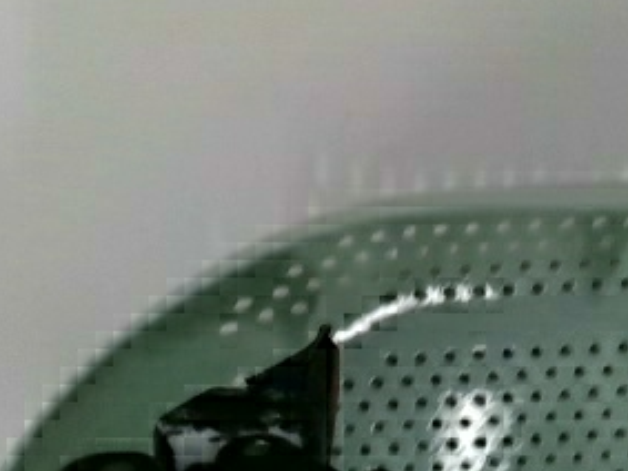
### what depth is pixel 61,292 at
20.0 cm

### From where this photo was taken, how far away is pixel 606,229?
20.1 cm

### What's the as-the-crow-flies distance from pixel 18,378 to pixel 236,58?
11.0 cm

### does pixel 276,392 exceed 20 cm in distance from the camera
no

